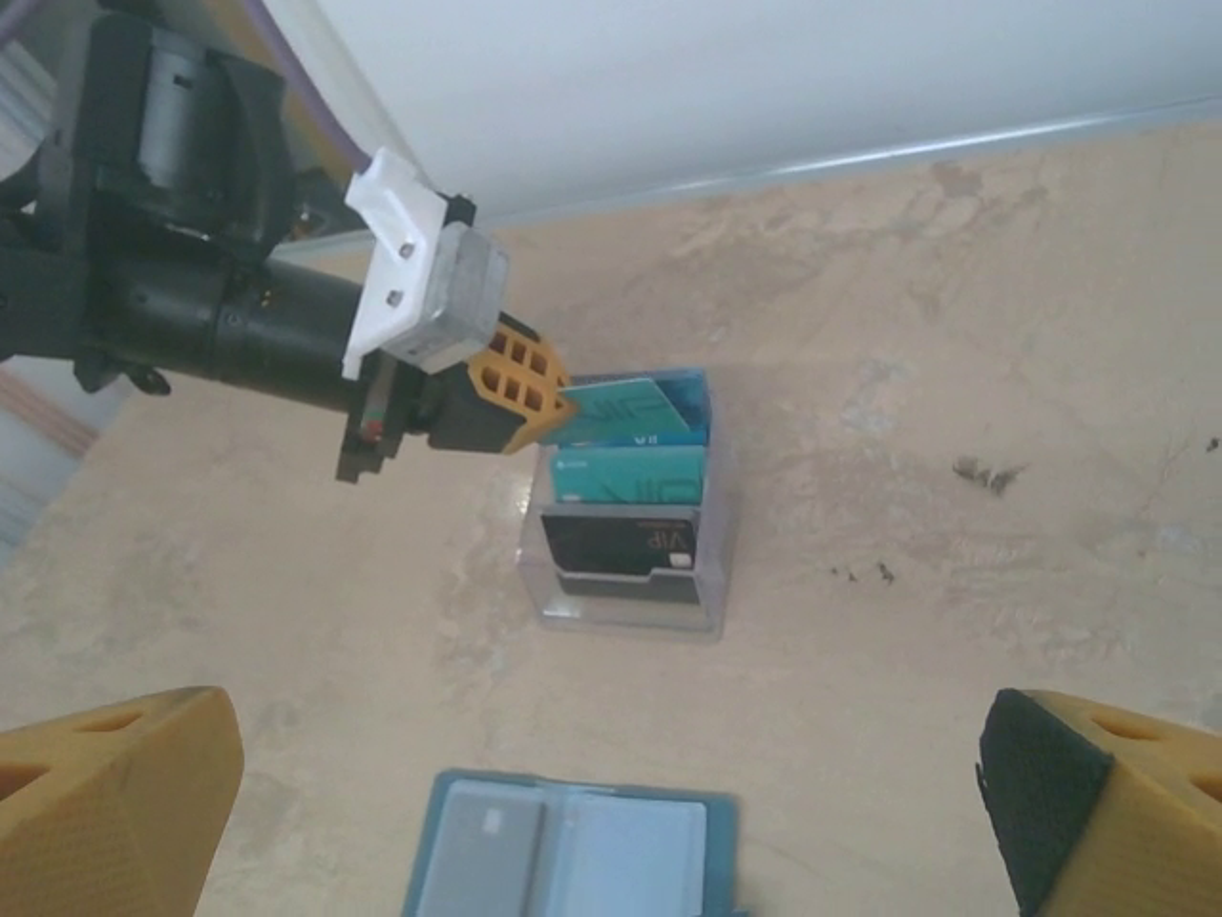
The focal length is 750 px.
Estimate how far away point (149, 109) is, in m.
0.26
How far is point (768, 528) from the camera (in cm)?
41.5
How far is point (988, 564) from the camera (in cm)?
36.0
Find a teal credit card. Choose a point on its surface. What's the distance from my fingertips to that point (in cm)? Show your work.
Where the fingertips would meet: at (612, 725), depth: about 9.4 cm
Teal credit card: at (652, 476), depth: about 39.9 cm
Forward = object depth - fingertip depth = 39.9 - 9.4 = 30.5 cm
Right of the fingertips: about 2.3 cm
Down from the fingertips: about -2.2 cm
Total distance = sqrt(forward^2 + right^2 + down^2) = sqrt(30.5^2 + 2.3^2 + (-2.2)^2) = 30.7 cm
